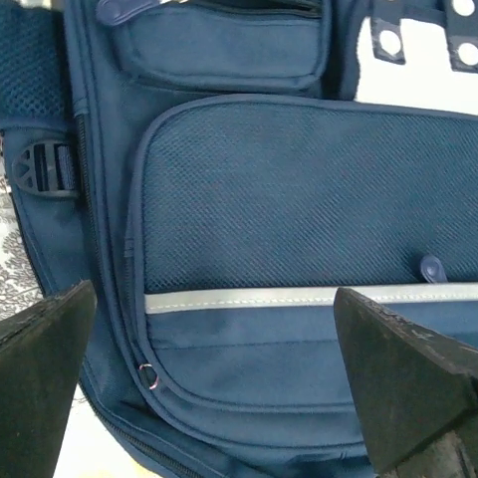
- How distant is the bag at (227, 191) from the gripper fingertips in centimetres?
= 7.3
